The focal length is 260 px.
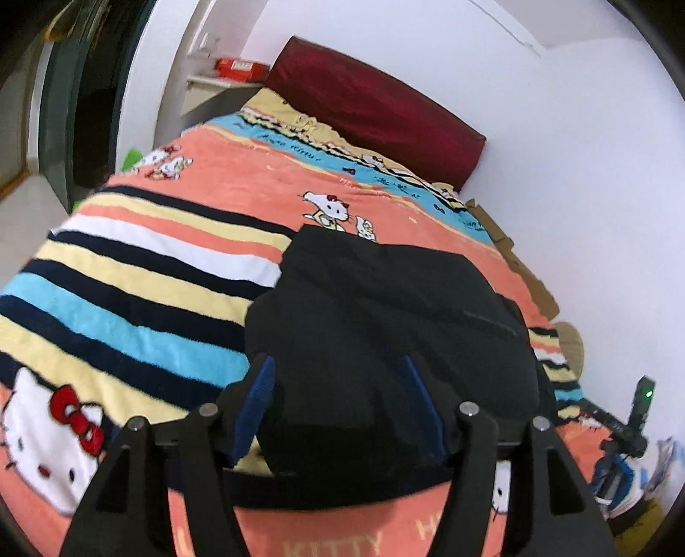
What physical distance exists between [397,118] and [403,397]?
1.616 meters

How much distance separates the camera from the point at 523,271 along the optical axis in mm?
1050

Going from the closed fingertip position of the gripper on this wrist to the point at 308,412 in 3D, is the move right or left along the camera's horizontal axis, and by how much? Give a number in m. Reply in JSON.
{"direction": "left", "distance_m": 0.021}

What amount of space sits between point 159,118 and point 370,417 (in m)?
1.345

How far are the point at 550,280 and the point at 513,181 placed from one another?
2.249ft

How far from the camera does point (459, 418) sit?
6.8 cm

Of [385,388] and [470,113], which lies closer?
[385,388]

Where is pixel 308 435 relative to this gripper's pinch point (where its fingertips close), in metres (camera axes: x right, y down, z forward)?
(-0.021, 0.069, 0.035)

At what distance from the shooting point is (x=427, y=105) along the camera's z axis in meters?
1.290

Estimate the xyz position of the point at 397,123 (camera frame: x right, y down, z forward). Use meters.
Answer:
(0.356, -1.006, 1.346)

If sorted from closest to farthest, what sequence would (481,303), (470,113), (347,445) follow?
(347,445), (481,303), (470,113)

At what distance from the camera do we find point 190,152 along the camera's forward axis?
1.917 ft

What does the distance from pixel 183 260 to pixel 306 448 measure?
0.313m

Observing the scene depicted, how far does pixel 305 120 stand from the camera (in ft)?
4.129

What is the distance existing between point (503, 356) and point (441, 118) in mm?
1655

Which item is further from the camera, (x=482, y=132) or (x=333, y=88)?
(x=482, y=132)

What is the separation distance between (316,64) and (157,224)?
139.6 cm

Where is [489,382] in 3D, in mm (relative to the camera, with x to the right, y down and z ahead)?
(162, 101, 236)

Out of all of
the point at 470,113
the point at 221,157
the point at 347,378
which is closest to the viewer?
the point at 347,378

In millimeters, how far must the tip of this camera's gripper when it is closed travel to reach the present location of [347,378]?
75

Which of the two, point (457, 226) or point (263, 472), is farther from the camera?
point (457, 226)

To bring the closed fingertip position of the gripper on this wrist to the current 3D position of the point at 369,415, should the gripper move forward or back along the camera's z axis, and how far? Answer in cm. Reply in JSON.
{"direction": "forward", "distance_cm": 5.3}

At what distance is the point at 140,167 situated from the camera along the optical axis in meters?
0.483

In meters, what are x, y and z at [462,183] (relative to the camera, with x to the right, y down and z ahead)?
(0.896, -0.761, 1.644)

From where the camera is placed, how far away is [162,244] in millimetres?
339

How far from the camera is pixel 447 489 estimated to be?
231mm

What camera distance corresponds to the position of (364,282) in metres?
0.279
